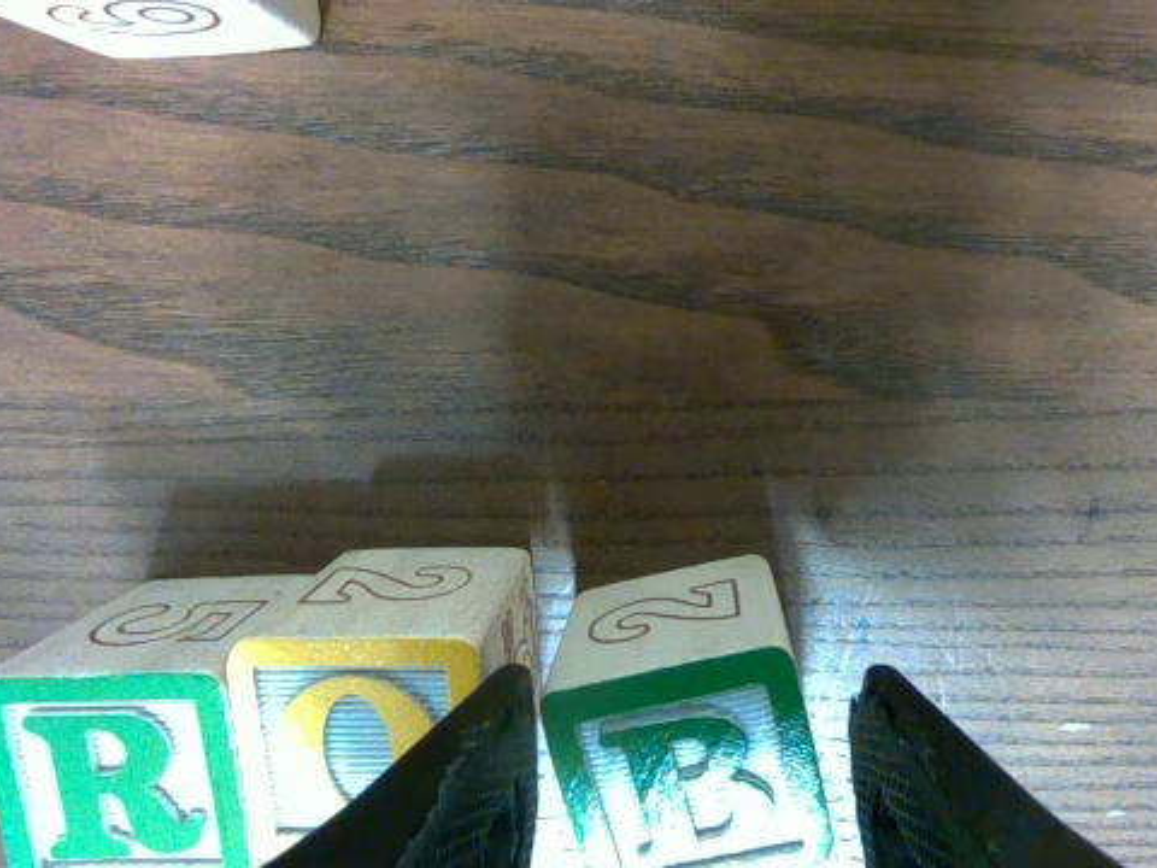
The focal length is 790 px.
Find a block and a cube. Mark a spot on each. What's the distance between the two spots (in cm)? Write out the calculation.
Block: pixel (673, 702), depth ≈ 8.7 cm
Cube: pixel (230, 683), depth ≈ 8.9 cm
Gap in the image plane ≈ 5.1 cm
Depth gap = 8.9 - 8.7 = 0.2 cm
Distance = sqrt(gap in the image plane^2 + depth gap^2) = sqrt(5.1^2 + 0.2^2) = 5.1 cm
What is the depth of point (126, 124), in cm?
10.6
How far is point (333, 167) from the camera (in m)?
0.107
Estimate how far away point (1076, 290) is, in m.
0.110
